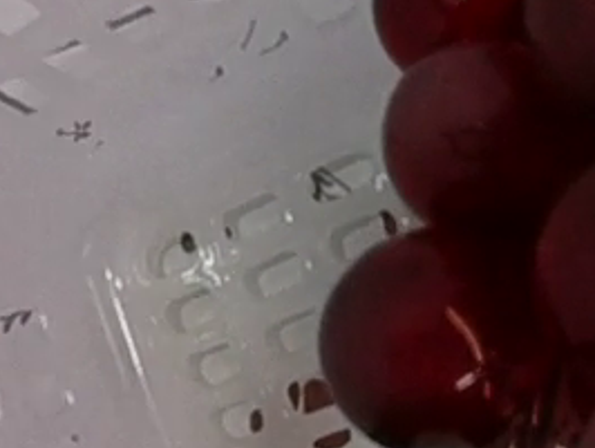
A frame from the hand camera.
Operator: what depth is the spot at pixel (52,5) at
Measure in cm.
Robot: That's 14.4 cm.
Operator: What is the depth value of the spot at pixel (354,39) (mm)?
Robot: That's 121 mm.
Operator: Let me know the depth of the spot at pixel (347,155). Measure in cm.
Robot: It's 11.9 cm away.
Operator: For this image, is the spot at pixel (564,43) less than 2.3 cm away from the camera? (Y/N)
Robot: N
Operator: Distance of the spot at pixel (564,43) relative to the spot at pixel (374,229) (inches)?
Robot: Estimated: 2.5 in.
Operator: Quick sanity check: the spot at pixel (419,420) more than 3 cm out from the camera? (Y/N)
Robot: Y
